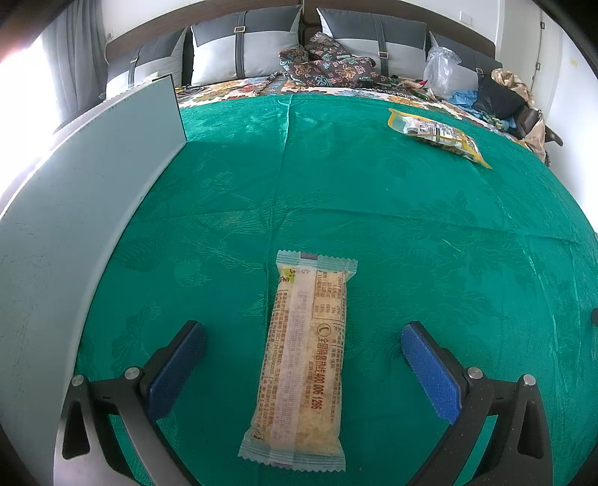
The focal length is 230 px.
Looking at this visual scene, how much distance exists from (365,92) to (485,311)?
2.768 ft

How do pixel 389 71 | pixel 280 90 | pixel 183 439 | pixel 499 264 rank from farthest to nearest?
1. pixel 389 71
2. pixel 280 90
3. pixel 499 264
4. pixel 183 439

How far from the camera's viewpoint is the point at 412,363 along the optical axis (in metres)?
0.09

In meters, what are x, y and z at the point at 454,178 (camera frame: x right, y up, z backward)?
(0.174, 0.090, -0.209)

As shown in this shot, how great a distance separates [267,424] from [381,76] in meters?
1.01

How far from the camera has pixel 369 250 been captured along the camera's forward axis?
14.9 cm

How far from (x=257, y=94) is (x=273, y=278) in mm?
736

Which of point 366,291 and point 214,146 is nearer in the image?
point 366,291

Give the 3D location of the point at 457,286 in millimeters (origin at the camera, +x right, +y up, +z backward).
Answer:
(106, -20, -131)

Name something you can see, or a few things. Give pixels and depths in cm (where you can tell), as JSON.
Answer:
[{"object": "yellow snack pouch", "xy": [437, 137], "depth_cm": 23.9}, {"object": "long snack bar", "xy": [305, 359], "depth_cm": 9.5}, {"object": "grey panel", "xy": [75, 209]}]

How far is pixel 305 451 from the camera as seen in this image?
0.231 ft

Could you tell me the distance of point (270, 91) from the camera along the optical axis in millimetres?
643

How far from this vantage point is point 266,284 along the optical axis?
13.4 centimetres

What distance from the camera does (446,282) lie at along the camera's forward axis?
13.3cm

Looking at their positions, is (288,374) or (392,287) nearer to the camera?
(288,374)

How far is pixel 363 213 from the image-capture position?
0.555ft

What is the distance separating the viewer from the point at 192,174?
20.8 cm

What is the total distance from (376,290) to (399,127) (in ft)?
0.79
